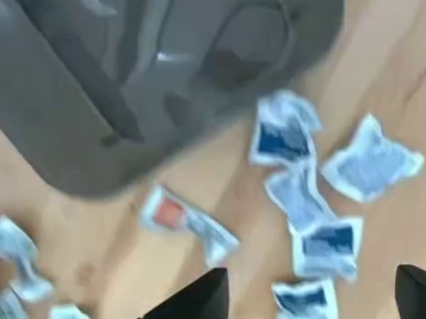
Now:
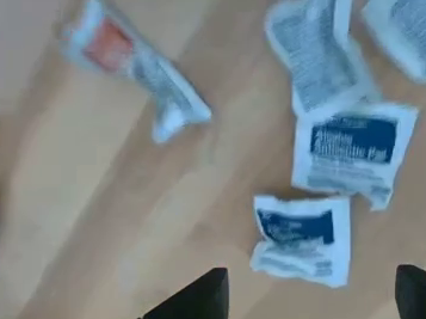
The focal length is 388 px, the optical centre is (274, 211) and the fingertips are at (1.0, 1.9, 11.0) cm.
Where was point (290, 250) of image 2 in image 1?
[300, 314]
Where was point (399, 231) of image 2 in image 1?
[365, 291]
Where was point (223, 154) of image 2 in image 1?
[248, 263]
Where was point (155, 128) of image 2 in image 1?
[207, 258]
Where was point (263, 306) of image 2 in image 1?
out of view
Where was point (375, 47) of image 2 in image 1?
[333, 190]
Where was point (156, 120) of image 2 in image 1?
[204, 251]
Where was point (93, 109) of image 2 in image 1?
[159, 249]
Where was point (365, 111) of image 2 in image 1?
[333, 224]
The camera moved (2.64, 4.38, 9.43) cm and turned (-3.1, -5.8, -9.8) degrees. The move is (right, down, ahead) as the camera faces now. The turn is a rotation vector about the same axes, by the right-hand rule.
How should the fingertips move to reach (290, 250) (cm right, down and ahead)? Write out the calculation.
Same point in image 1: (300, 314)
Lens distortion: small
With the camera's turn undone = (300, 314) rotated by (3.1, 5.8, 9.8) degrees = (323, 299)
Shift in y = 299 - 250 = 49 px
Pixels from centre = 299 - 211 = 88 px
Depth = (focal length * move down - pixels from centre * move ahead) / shift = (388 * 4.38 - 88 * 9.43) / 49 = (1699.44 - 829.84) / 49 = 869.6 / 49 = 17.7 cm
Right of the camera = (x - centre x) * depth / focal length = (290 - 274) * 17.7 / 388 = 0.7 cm
Down from the camera = (y - centre y) * depth / focal length = (250 - 211) * 17.7 / 388 = 1.8 cm
From the fingertips = (right, down, depth) - fingertips = (0.7, 1.8, 17.7) - (1.0, 1.9, 11.0) = (-0.3, -0.1, 6.7) cm
Is that point where the fingertips would close? no
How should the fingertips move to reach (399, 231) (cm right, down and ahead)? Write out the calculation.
Same point in image 1: (365, 291)
Lens distortion: small
With the camera's turn undone = (365, 291) rotated by (3.1, 5.8, 9.8) degrees = (393, 289)
Shift in y = 289 - 231 = 58 px
Pixels from centre = 289 - 211 = 78 px
Depth = (focal length * move down - pixels from centre * move ahead) / shift = (388 * 4.38 - 78 * 9.43) / 58 = (1699.44 - 735.54) / 58 = 963.9 / 58 = 16.6 cm
Right of the camera = (x - centre x) * depth / focal length = (399 - 274) * 16.6 / 388 = 5.3 cm
Down from the camera = (y - centre y) * depth / focal length = (231 - 211) * 16.6 / 388 = 0.9 cm
From the fingertips = (right, down, depth) - fingertips = (5.3, 0.9, 16.6) - (1.0, 1.9, 11.0) = (4.3, -1.0, 5.6) cm
Is that point where the fingertips would close? no
